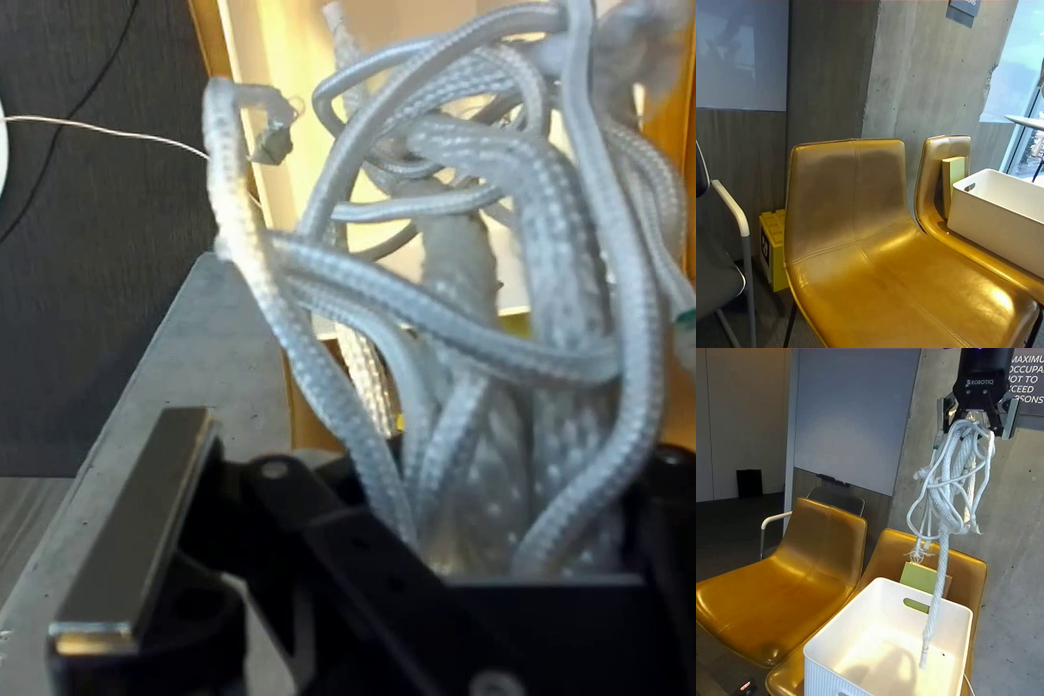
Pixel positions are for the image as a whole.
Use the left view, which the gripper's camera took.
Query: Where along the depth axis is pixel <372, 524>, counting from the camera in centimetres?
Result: 10
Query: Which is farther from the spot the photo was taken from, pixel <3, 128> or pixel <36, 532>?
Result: pixel <36, 532>
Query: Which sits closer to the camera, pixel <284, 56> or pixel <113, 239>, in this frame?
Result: pixel <284, 56>
